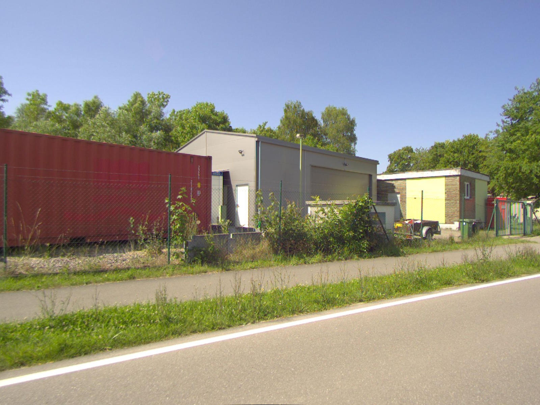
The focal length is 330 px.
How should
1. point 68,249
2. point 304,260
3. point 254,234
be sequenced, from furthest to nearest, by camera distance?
point 254,234
point 304,260
point 68,249

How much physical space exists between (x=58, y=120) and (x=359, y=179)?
38374 mm

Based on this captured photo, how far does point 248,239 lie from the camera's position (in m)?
9.00

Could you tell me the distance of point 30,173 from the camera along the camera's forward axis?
7728 mm

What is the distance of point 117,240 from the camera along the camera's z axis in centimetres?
942

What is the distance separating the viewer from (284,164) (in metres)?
17.9

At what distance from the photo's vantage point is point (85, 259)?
6.92 m

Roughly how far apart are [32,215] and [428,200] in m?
22.6

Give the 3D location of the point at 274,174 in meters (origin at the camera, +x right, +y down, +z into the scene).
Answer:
(0.25, -1.38, 17.41)

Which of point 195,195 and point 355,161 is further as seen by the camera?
point 355,161

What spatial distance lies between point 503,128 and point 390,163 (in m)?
39.8

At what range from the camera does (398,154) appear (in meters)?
71.7

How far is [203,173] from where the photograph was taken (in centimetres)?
1111

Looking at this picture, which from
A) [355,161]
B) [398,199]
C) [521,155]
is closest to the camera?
[355,161]

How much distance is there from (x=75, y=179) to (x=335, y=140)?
48928mm

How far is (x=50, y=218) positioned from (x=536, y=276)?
1128cm

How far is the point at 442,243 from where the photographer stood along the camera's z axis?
41.5 ft

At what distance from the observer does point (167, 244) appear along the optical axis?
9234 mm

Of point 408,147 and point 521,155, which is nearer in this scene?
point 521,155

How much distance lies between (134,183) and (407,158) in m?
71.4

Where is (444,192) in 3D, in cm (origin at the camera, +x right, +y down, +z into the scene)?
(1169, -66, 2237)

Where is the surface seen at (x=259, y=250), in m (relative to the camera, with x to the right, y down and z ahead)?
(-0.29, 1.24, 8.93)

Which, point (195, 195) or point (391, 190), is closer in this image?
point (195, 195)
